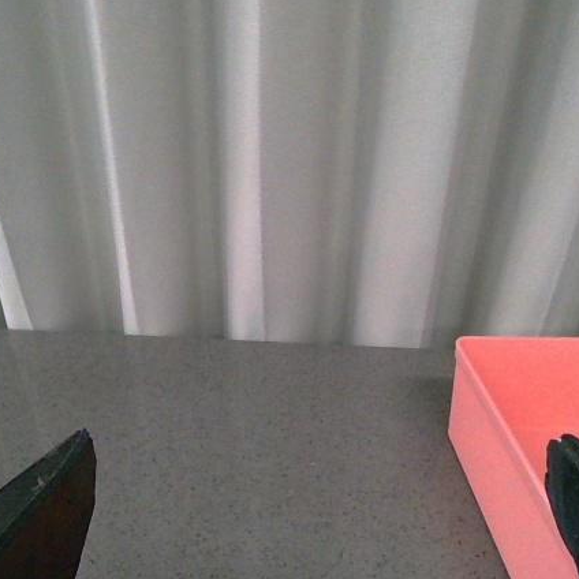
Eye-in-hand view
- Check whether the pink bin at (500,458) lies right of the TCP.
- yes
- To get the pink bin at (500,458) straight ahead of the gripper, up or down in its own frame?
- down
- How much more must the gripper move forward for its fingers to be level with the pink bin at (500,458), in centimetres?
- ~22.4 centimetres
